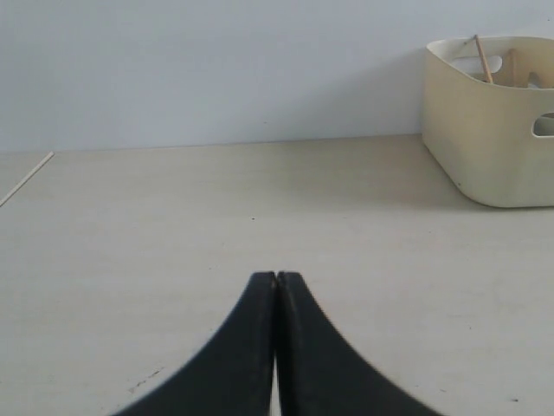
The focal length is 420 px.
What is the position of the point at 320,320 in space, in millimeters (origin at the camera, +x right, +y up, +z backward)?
(10, -28, -90)

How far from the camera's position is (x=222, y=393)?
63 millimetres

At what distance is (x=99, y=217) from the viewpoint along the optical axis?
0.547 meters

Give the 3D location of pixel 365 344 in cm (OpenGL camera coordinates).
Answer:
(7.3, -12.6, -34.7)

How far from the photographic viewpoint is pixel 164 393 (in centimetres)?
6.3

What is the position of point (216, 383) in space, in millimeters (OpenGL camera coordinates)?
(-9, -30, -66)

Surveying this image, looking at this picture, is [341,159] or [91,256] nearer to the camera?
[91,256]

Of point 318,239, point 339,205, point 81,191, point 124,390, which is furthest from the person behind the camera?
point 81,191

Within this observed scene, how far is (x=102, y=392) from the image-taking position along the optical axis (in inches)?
12.88

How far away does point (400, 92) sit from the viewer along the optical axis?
0.671 metres

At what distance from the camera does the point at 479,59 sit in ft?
2.115

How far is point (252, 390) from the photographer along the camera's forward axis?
64mm

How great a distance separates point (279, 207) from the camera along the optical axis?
1.756 feet

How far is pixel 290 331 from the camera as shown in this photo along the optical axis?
3.37 inches

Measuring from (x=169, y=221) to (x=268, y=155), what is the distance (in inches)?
8.26

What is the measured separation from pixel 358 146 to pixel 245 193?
0.217 m

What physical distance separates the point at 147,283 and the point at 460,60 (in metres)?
0.544

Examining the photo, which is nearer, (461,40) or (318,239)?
(318,239)

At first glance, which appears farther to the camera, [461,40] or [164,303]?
[461,40]

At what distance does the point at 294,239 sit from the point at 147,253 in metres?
0.164

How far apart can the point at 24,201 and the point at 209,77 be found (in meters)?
0.317

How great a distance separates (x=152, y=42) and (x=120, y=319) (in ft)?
1.383

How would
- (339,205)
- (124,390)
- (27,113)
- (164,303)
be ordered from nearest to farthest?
(124,390), (164,303), (339,205), (27,113)
